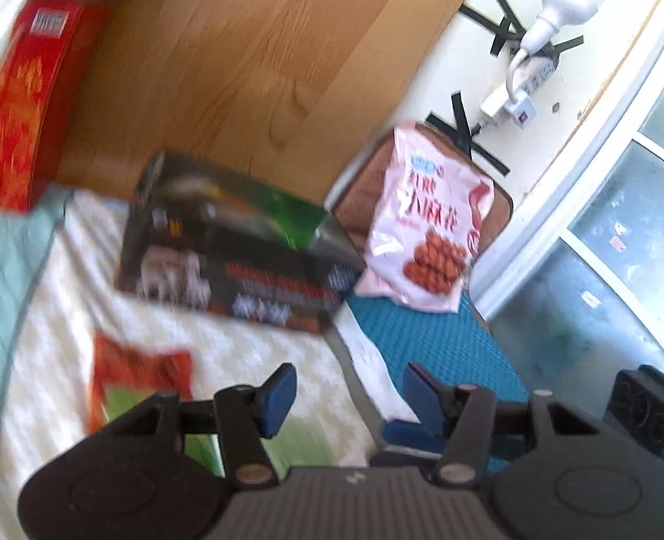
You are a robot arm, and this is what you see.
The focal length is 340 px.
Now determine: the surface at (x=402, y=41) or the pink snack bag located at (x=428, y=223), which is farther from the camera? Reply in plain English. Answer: Between the surface at (x=402, y=41) and the pink snack bag located at (x=428, y=223), the object deeper in the scene is the pink snack bag located at (x=428, y=223).
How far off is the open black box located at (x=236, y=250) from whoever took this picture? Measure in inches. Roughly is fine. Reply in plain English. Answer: Looking through the camera, the open black box located at (x=236, y=250) is about 10 inches away.
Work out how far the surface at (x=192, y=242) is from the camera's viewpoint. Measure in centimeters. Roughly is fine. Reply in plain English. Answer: The z-distance from the camera to the surface at (x=192, y=242) is 23 centimeters.
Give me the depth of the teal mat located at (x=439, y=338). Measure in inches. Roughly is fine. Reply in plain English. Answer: In camera coordinates, the teal mat located at (x=439, y=338) has a depth of 17 inches.
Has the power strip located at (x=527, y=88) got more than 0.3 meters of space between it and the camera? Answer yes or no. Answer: Yes.
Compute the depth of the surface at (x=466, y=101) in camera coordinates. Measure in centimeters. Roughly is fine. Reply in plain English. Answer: Seen from the camera, the surface at (x=466, y=101) lies at a depth of 45 centimeters.
